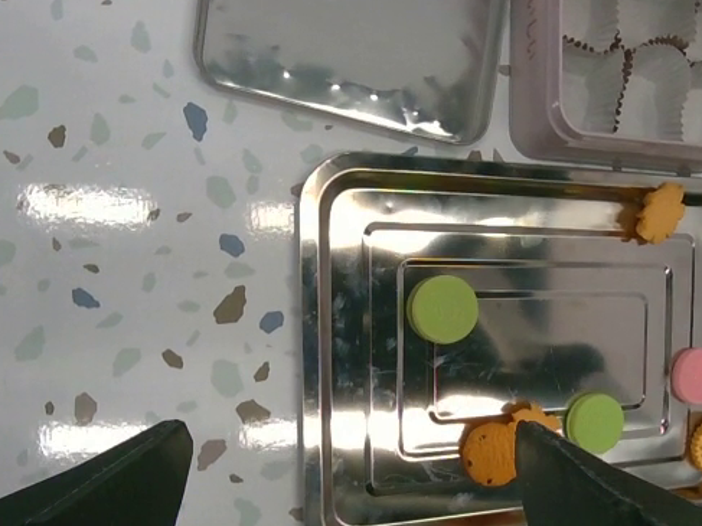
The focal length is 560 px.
Question: Working left-to-right across the frame, which of the pink disc located at (x=696, y=379) and the green disc located at (x=444, y=300) gets handled last, the green disc located at (x=444, y=300) or the pink disc located at (x=696, y=379)?
Answer: the pink disc

Question: Within the frame, could more equal-width items be lined up side by side to the right of the pink disc located at (x=696, y=379) than to its left?
Answer: no

Question: Of the two upright gridlines in a rule-of-thirds overlay, which one, right or left, is closer to the steel tray located at (x=588, y=310)?
Answer: right

Question: Treating the picture as a map oriented with north at the top, which is further south: the green disc located at (x=444, y=300) or the pink disc located at (x=696, y=379)?
Answer: the pink disc

